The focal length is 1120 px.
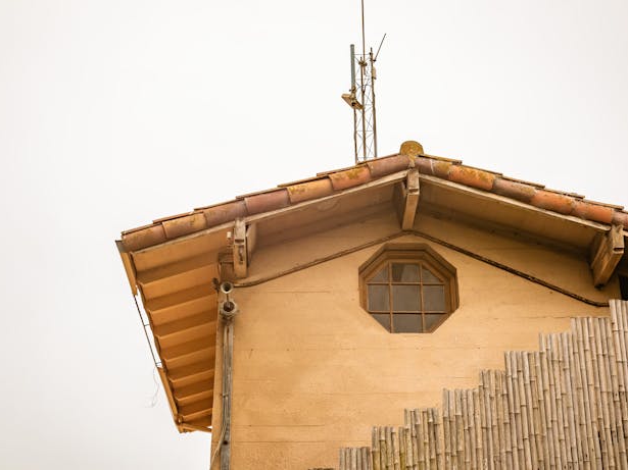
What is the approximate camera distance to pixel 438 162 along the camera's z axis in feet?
45.5

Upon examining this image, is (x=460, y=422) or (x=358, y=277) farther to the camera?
(x=358, y=277)

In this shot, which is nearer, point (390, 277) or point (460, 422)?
point (460, 422)

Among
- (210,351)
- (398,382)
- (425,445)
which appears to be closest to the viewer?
(425,445)

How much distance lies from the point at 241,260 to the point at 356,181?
1732mm

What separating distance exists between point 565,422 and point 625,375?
2.72 feet

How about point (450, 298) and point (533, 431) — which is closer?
point (533, 431)

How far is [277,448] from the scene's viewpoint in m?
12.6

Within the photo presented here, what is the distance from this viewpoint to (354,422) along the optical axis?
1273cm

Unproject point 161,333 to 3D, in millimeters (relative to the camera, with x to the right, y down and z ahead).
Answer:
(-2014, 1311, 14759)

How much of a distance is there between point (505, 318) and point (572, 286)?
3.21 feet

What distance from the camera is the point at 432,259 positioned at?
14.3m

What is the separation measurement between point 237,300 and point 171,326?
152 centimetres

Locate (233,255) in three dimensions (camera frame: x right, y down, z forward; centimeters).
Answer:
(-98, 25, 1355)

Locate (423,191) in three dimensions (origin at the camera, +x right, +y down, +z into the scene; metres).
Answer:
(1.39, -0.56, 14.25)

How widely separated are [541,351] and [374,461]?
6.77 feet

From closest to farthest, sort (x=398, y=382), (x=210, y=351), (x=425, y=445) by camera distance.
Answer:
(x=425, y=445)
(x=398, y=382)
(x=210, y=351)

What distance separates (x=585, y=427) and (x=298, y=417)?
3.30 m

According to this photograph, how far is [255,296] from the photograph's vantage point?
13637 millimetres

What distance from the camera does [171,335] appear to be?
1479 cm

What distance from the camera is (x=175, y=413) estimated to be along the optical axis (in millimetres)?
17443

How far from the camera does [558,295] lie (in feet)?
45.3

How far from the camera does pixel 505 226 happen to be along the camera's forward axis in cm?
1421
